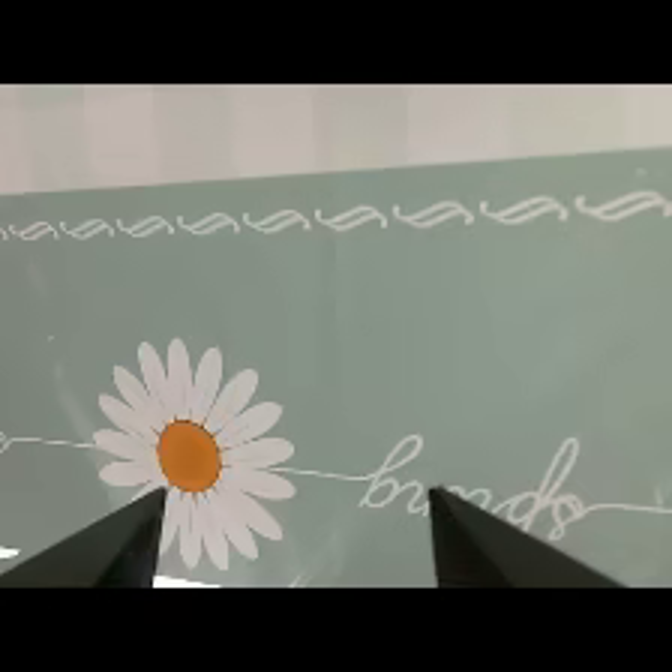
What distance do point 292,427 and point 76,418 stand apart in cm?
13.7

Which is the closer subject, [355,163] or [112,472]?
[355,163]

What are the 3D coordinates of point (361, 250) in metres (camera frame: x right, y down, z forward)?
(0.031, -0.056, 0.311)

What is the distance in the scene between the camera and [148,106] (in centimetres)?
33.4

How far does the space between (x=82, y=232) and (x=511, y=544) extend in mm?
293

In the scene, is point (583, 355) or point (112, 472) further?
point (112, 472)

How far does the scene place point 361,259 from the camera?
0.312m

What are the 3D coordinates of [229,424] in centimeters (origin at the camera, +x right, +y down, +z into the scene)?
(-3.3, 2.7, 36.0)

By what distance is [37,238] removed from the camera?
1.253ft

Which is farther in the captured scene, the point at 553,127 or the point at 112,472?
the point at 112,472

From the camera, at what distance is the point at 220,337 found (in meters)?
0.350

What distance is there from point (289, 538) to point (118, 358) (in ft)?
0.443

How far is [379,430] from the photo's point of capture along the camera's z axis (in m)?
0.328

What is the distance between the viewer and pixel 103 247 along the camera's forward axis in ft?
1.200

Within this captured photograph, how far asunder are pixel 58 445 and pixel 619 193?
32.2 cm

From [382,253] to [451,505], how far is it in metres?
0.155

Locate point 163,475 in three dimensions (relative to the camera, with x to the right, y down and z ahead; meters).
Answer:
(-0.072, 0.057, 0.384)

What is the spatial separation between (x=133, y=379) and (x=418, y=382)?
0.519ft

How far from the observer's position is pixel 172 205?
0.343 metres

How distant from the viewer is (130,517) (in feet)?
0.552

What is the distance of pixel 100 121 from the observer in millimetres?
346
